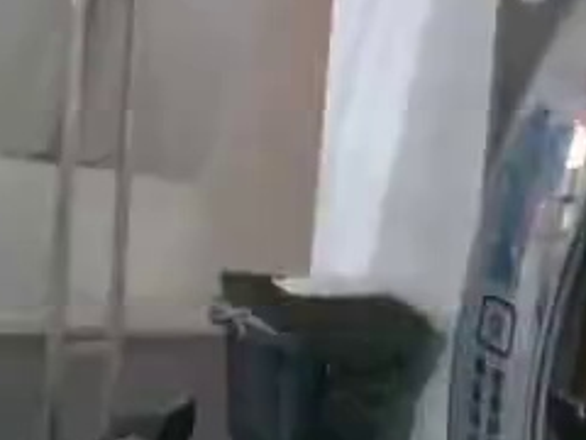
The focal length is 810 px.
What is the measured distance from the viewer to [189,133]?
5.450 feet

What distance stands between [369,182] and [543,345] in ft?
5.625

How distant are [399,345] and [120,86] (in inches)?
29.75

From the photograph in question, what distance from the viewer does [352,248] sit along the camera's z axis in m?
2.062

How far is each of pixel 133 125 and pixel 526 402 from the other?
1301 millimetres

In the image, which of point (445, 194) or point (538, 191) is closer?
point (538, 191)

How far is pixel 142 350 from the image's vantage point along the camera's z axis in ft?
9.902

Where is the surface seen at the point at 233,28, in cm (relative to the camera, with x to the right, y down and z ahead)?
(-12.0, -38.8, 165.4)

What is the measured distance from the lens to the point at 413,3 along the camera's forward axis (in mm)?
1909

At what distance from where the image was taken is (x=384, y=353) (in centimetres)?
166.5

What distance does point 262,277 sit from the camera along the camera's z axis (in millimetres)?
1842

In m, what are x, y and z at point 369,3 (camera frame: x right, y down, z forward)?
(0.200, -0.556, 2.080)

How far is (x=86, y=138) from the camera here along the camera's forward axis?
1497 millimetres

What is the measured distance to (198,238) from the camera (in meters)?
3.275

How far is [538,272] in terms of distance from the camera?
314 millimetres

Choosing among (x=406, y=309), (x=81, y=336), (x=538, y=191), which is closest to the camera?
(x=538, y=191)

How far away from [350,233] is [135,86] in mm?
752

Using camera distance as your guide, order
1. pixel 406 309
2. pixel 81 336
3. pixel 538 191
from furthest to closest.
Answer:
pixel 81 336 > pixel 406 309 > pixel 538 191

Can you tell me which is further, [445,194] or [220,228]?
[220,228]

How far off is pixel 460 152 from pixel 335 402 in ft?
1.925

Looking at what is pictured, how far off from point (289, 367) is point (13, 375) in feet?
4.609

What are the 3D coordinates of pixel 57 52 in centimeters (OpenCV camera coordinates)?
(-41.0, -29.2, 143.6)

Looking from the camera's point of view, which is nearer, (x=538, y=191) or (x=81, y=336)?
(x=538, y=191)
